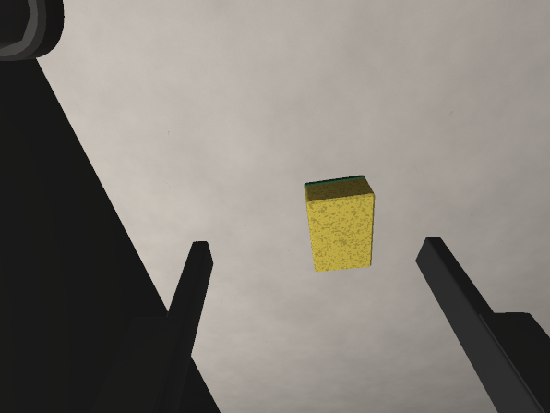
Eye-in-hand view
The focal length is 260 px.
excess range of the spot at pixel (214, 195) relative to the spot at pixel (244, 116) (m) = 0.044
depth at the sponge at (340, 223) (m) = 0.235
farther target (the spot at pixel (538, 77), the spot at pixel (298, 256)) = spot at pixel (298, 256)
